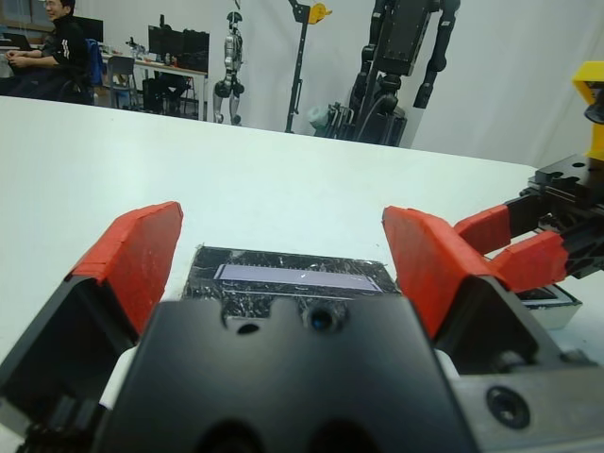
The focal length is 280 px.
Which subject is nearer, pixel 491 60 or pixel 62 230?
pixel 62 230

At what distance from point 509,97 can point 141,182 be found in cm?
277.2

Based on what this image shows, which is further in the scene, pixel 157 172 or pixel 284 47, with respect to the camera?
pixel 284 47

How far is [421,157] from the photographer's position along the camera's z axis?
58.5 cm

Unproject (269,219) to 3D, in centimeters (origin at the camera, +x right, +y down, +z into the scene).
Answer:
(-1.4, -1.7, 25.7)

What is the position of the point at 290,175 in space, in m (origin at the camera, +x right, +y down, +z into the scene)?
(0.006, -0.083, 0.370)

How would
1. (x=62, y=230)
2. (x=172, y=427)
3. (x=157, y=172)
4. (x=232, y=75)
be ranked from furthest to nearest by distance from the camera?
(x=232, y=75) > (x=157, y=172) > (x=62, y=230) > (x=172, y=427)

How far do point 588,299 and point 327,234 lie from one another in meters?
0.223

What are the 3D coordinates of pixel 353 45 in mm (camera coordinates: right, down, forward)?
(473, -1338, 1965)

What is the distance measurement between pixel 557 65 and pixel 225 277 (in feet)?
9.917

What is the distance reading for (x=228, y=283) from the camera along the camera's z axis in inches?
5.28

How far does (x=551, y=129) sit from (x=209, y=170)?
2994mm

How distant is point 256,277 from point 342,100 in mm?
2282

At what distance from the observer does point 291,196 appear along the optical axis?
1.014ft

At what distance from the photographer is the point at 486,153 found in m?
2.308

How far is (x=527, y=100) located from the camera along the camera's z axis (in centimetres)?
211.1

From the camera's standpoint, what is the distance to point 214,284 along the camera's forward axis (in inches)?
5.21

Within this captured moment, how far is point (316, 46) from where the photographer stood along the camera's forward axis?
196.1 cm

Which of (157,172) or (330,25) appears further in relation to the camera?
(330,25)

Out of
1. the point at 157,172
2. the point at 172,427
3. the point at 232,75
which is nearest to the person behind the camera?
the point at 172,427

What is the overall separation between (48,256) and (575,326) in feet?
1.149

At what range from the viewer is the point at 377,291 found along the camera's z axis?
14.7 cm

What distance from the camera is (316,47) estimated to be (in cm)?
196.4
